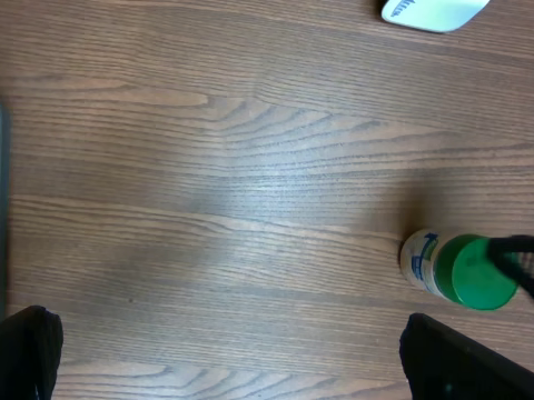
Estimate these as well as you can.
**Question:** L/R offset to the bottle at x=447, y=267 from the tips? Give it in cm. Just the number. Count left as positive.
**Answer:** -18.7

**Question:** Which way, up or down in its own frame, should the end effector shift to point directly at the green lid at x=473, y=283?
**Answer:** down

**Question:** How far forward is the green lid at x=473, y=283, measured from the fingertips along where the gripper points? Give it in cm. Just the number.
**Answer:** 16.4

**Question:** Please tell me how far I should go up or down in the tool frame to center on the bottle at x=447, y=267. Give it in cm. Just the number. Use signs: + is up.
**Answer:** -11.3

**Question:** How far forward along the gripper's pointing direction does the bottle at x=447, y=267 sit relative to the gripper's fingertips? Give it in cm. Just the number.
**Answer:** 17.9

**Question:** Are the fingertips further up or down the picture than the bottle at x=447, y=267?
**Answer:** down

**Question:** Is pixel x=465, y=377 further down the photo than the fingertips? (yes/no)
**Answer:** yes

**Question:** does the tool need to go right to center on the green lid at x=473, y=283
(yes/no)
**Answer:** yes

